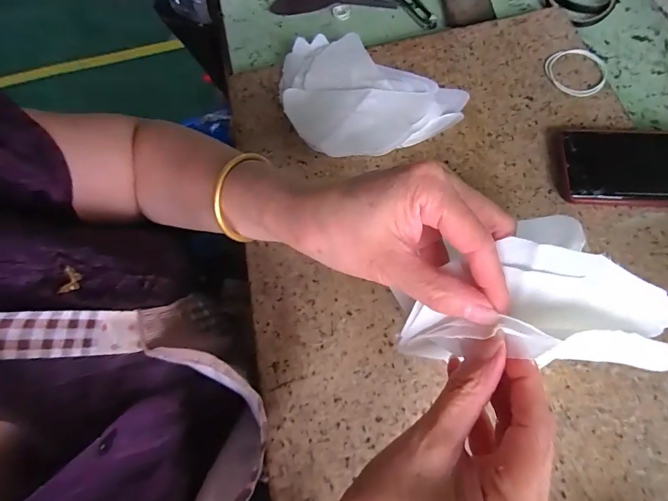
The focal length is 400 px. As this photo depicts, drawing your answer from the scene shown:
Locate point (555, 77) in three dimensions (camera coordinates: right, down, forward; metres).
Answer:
(0.236, -0.183, 0.381)

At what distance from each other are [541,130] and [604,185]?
81 mm

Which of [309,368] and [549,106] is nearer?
[309,368]

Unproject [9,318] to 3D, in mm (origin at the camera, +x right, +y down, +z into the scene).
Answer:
(-140, 29, 196)

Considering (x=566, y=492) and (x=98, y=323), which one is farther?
(x=566, y=492)

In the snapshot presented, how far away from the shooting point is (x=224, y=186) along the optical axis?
0.253 metres

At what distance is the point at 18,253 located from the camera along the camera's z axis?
0.202 m

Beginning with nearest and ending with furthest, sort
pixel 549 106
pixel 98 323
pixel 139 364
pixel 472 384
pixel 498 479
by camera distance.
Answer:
1. pixel 498 479
2. pixel 472 384
3. pixel 98 323
4. pixel 139 364
5. pixel 549 106

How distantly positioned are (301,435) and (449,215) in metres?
0.215

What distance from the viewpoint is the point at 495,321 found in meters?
0.177

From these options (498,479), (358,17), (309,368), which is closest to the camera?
(498,479)

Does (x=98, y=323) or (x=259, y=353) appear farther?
(x=259, y=353)

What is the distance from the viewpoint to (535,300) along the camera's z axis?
181 millimetres

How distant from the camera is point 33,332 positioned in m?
0.206

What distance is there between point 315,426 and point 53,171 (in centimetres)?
23.5

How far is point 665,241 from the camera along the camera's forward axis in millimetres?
306

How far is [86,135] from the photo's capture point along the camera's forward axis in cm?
27.9

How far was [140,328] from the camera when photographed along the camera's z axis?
0.254m

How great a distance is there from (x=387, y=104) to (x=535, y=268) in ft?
0.840

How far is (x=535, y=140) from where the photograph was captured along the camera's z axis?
1.181 ft

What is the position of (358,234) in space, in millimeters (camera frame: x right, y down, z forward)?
(13, -8, 186)

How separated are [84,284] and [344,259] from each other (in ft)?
0.456

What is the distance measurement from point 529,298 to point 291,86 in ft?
1.050
